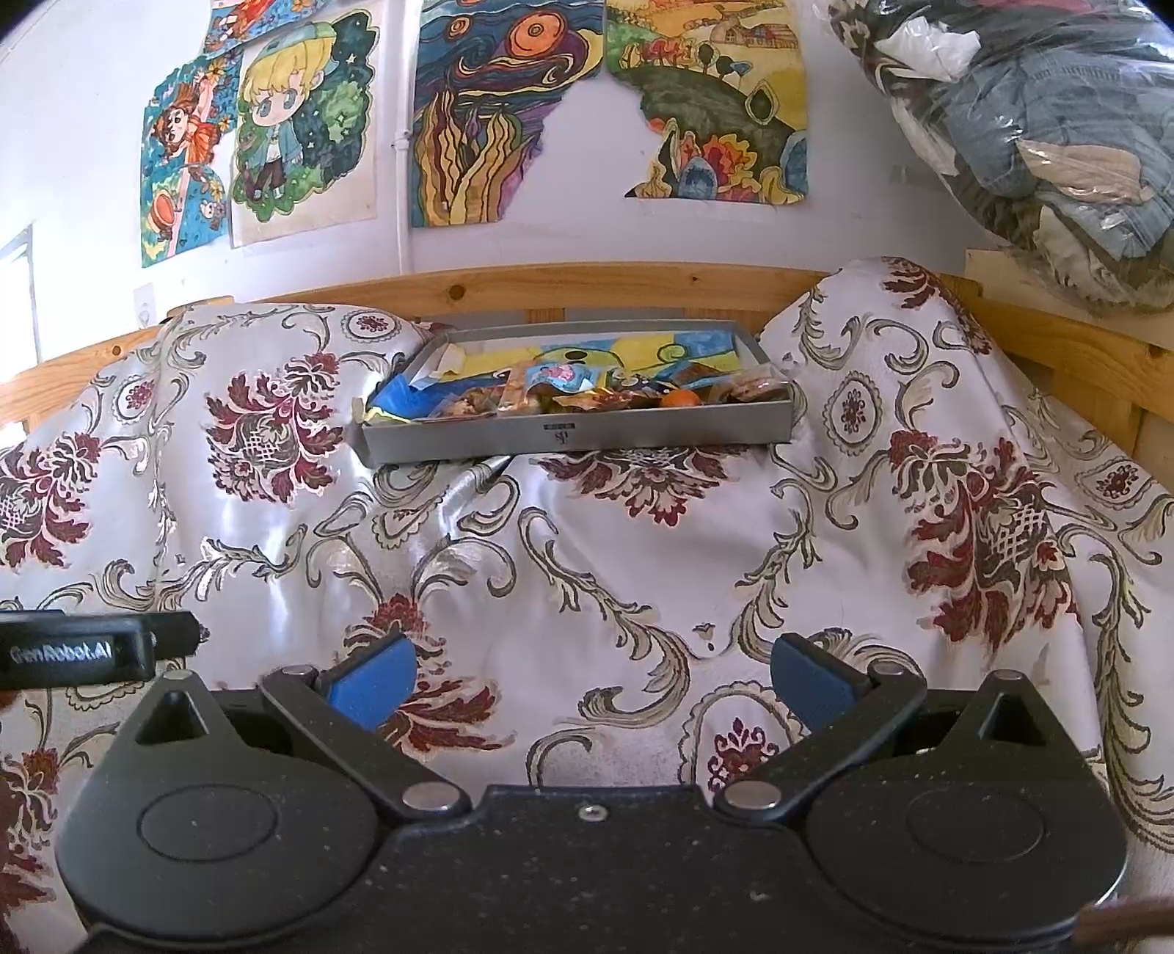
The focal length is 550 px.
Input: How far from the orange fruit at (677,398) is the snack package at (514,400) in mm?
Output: 133
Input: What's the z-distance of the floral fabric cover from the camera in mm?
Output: 321
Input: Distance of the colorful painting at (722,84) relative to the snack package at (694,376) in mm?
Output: 449
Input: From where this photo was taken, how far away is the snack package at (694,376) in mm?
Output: 444
